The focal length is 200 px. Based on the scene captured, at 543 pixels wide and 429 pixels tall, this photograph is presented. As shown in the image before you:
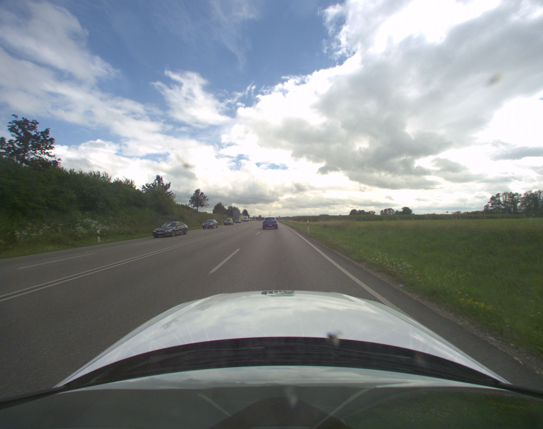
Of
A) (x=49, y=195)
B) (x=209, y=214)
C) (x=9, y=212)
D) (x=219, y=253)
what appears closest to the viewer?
(x=219, y=253)

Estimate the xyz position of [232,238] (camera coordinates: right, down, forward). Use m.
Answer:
(-3.21, 1.83, 15.13)

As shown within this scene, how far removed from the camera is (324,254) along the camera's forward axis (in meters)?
7.61

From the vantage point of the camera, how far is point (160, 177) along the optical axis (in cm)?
3745

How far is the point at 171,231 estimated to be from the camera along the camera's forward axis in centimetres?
1968

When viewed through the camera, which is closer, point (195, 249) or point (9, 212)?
point (195, 249)

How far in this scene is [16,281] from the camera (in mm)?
5534

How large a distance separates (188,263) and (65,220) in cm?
1839

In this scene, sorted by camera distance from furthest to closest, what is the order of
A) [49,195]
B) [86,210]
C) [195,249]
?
[86,210] → [49,195] → [195,249]

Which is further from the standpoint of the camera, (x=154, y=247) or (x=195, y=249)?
(x=154, y=247)

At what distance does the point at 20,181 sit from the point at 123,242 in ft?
28.9

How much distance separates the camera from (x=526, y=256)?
465 cm

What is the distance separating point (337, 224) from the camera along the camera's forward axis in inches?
719

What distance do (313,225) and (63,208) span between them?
90.5 ft

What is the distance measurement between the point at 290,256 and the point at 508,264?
5.58 m

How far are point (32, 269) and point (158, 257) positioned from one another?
3.86m

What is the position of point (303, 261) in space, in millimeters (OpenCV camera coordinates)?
(900, 1526, 6463)

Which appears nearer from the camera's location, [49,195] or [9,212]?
[9,212]

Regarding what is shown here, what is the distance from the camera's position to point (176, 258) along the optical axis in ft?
25.8

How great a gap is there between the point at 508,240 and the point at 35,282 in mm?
12612

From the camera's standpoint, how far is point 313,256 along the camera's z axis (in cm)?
743

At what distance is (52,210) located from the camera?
57.9ft

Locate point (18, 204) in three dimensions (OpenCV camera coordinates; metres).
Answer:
(-18.88, -0.67, 14.96)
